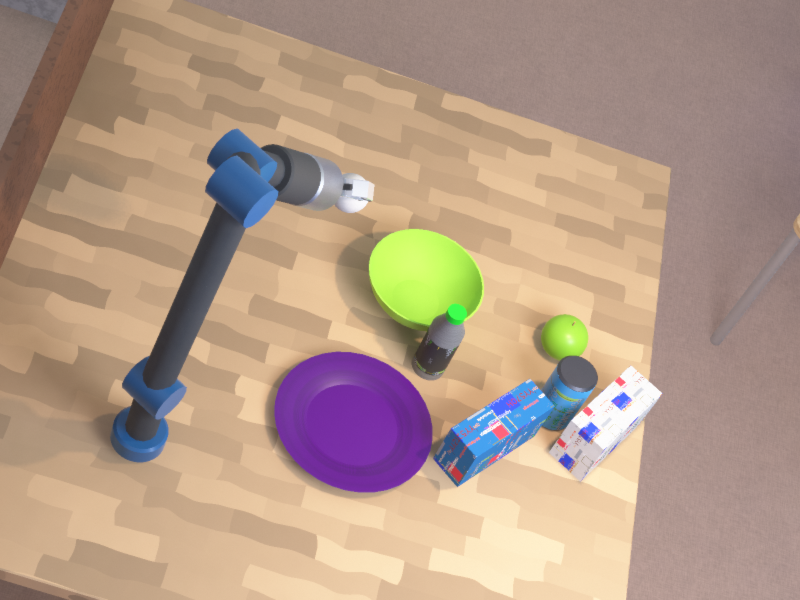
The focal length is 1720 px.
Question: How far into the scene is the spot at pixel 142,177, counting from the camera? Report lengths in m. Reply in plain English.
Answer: 2.75 m, roughly.

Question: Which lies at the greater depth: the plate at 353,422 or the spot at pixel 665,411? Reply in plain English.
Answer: The spot at pixel 665,411 is farther.

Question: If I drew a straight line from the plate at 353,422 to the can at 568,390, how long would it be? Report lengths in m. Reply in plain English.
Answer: Straight line: 0.33 m.

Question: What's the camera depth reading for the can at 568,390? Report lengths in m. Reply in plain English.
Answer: I'd estimate 2.60 m.

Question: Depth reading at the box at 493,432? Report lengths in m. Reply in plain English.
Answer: It's roughly 2.54 m from the lens.

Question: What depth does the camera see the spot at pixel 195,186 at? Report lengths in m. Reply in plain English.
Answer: Maybe 2.77 m.

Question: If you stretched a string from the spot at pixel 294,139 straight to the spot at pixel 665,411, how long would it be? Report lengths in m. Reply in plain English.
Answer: Best guess: 1.37 m.

